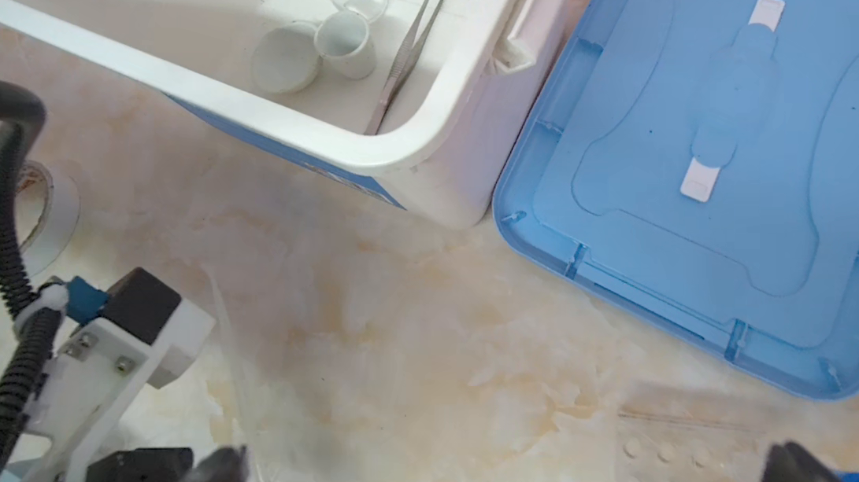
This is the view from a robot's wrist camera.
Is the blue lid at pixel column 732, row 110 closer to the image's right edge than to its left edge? Yes.
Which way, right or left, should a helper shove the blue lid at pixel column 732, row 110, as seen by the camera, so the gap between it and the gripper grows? Right.
